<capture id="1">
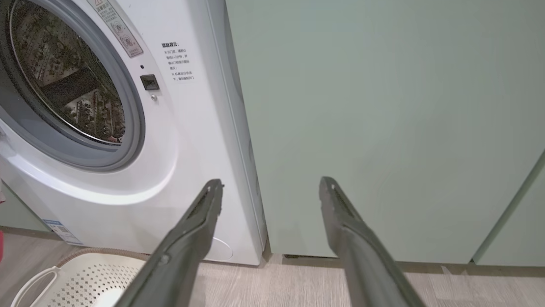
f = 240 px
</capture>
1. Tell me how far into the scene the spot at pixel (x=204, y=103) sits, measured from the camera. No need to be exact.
Around 33cm.
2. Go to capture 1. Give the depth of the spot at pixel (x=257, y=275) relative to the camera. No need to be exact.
Around 61cm.
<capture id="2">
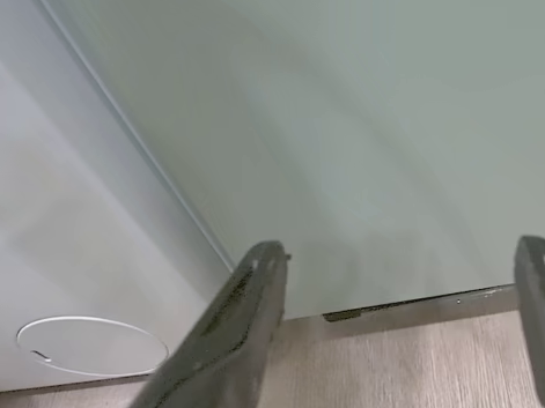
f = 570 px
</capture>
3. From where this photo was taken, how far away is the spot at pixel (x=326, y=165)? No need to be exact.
Around 32cm.
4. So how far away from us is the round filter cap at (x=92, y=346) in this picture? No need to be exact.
Around 50cm.
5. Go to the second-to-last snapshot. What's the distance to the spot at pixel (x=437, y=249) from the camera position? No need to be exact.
Around 48cm.
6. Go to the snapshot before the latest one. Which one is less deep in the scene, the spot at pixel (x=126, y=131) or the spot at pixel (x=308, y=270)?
The spot at pixel (x=126, y=131).
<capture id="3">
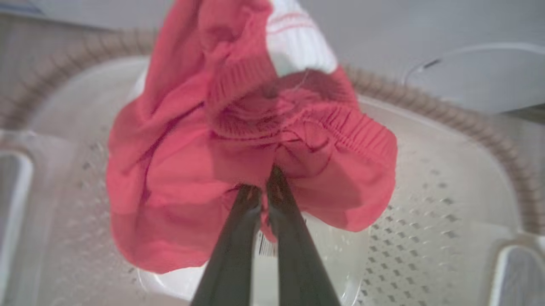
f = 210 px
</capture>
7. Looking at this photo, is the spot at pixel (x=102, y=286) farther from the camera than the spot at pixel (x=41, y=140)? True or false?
True.
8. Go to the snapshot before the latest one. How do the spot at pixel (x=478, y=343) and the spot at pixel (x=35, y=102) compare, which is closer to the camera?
The spot at pixel (x=35, y=102).
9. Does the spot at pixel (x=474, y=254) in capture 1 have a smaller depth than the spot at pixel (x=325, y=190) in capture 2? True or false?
False.
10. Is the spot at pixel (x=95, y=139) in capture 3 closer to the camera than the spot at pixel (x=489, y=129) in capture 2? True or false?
True.
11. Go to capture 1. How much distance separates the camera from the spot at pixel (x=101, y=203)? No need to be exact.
Around 52cm.
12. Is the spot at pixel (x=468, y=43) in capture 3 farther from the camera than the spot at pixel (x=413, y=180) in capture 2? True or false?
False.
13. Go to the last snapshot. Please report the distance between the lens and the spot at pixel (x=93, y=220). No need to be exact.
Around 18cm.
